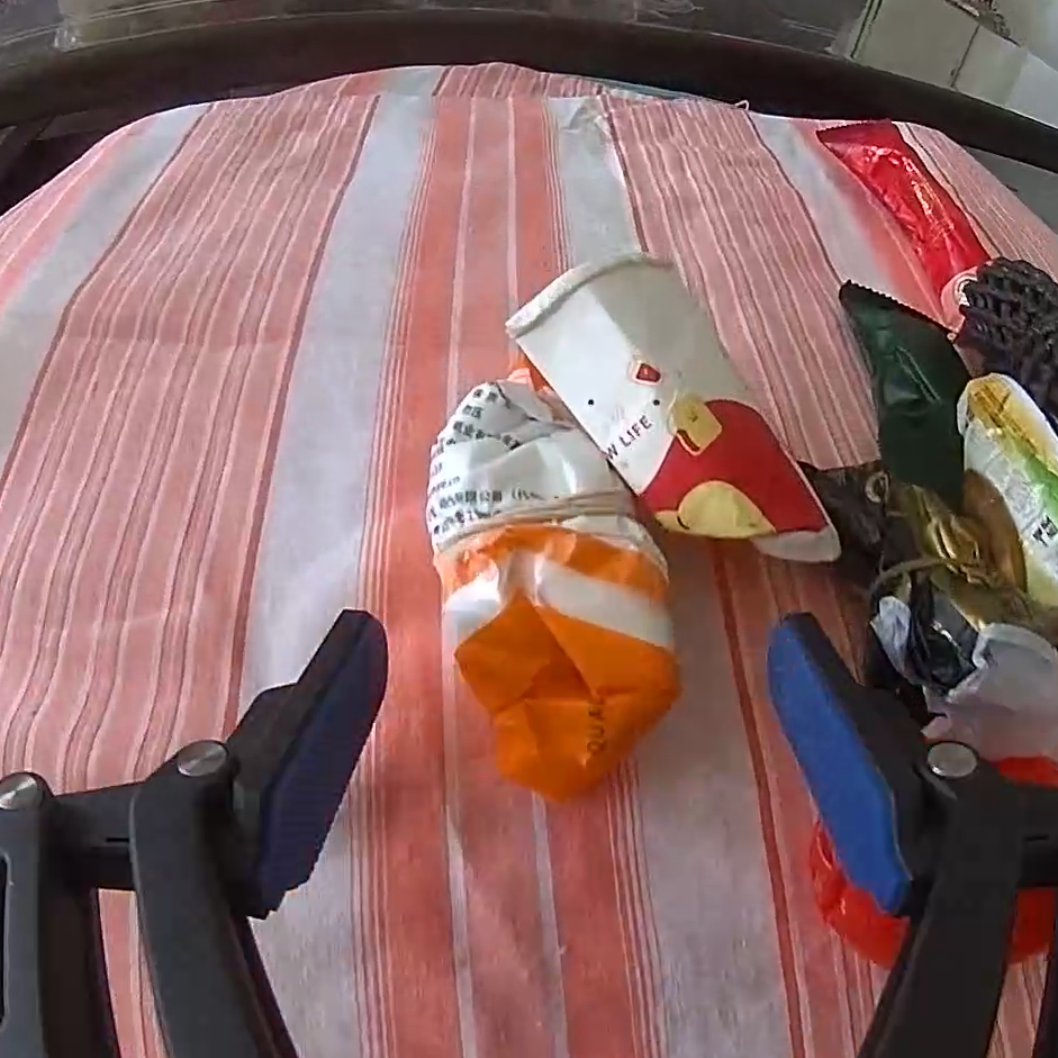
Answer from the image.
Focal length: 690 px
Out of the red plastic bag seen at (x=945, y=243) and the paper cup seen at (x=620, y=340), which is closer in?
paper cup
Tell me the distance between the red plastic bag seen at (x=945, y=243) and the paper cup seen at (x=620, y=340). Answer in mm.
187
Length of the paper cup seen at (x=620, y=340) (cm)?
7.5
